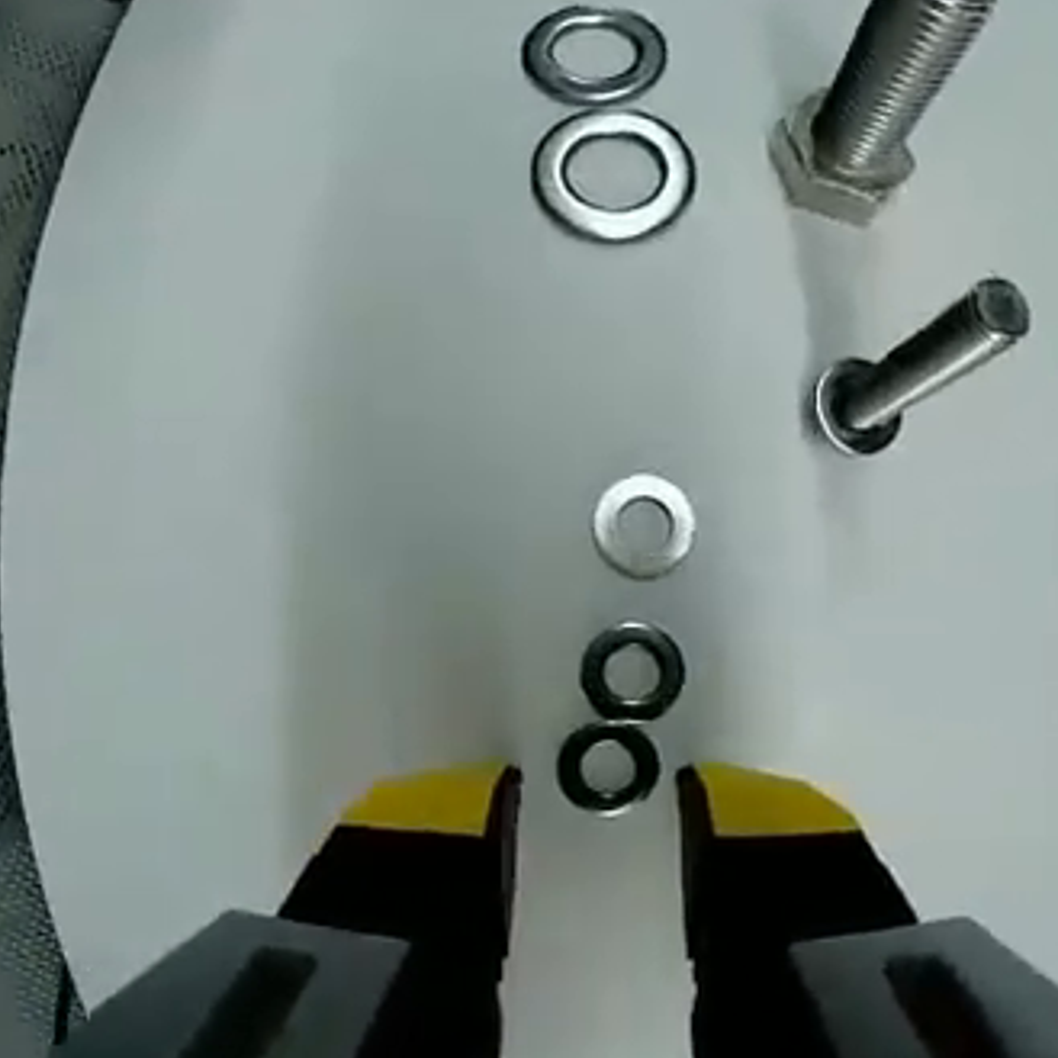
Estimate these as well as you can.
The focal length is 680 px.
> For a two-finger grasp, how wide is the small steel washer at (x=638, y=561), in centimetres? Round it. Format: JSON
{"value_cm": 2}
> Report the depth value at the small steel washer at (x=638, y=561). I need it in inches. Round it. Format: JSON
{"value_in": 5}
